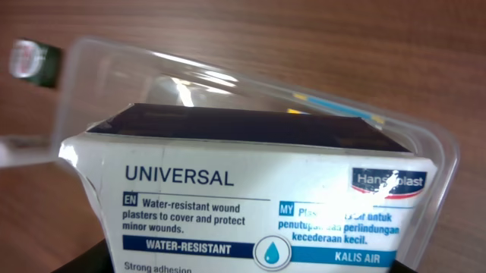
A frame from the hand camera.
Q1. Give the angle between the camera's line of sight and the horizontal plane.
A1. About 72 degrees.

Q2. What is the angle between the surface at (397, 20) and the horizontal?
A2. About 0 degrees.

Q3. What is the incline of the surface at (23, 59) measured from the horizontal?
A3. About 3 degrees.

